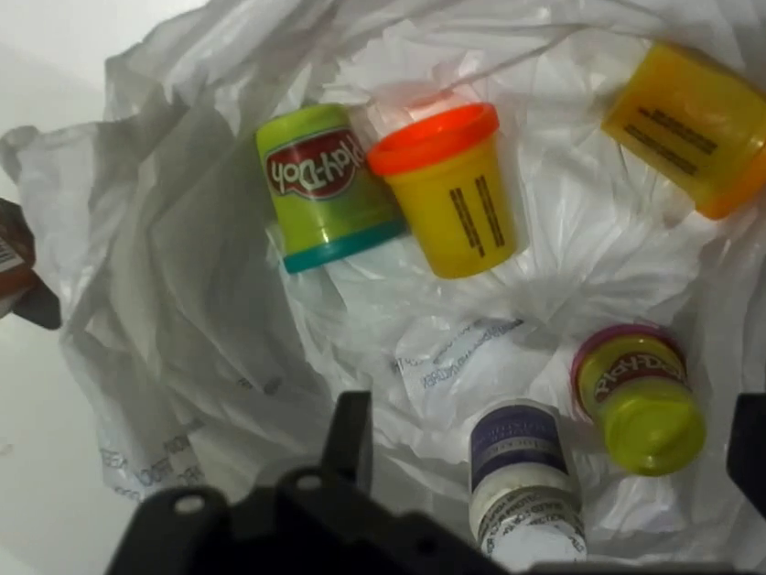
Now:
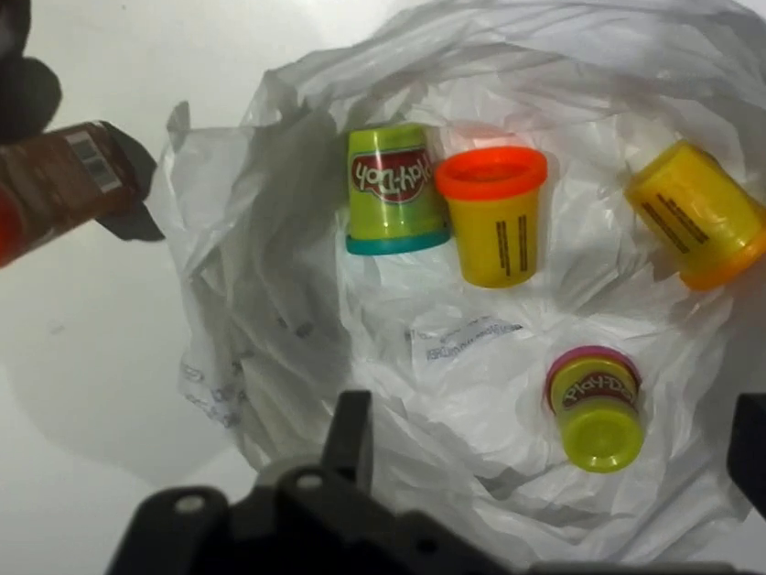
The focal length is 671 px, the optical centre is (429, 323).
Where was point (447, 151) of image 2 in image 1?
[380, 132]
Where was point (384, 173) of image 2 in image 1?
[304, 166]
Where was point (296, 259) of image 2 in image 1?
[243, 303]
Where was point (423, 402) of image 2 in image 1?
[434, 441]
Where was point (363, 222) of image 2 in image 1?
[296, 231]
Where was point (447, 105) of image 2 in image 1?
[363, 73]
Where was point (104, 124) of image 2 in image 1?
out of view
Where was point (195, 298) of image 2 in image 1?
[87, 360]
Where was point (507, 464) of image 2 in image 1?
hidden
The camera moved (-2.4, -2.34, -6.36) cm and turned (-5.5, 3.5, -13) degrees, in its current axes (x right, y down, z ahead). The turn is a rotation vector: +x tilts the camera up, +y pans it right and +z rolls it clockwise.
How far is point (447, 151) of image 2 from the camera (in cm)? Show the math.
Match in image 1: (380, 132)
Lens distortion: small
Without the rotation = (380, 132) rotated by (5.5, -3.5, 13) degrees = (390, 48)
Shift in y = 48 - 151 = -103 px
Pixels from centre = 48 - 323 = -275 px
Depth = (focal length × move down - pixels from centre × move ahead) / shift = (671 × (-2.34) - (-275) × (-6.36)) / (-103) = (-1570.14 - 1749) / (-103) = -3319.14 / (-103) = 32.2 cm
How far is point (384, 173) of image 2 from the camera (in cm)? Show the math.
Match in image 1: (304, 166)
Lens distortion: small
Without the rotation = (304, 166) rotated by (5.5, -3.5, 13) degrees = (305, 64)
Shift in y = 64 - 173 = -109 px
Pixels from centre = 64 - 323 = -259 px
Depth = (focal length × move down - pixels from centre × move ahead) / shift = (671 × (-2.34) - (-259) × (-6.36)) / (-109) = (-1570.14 - 1647.24) / (-109) = -3217.38 / (-109) = 29.5 cm
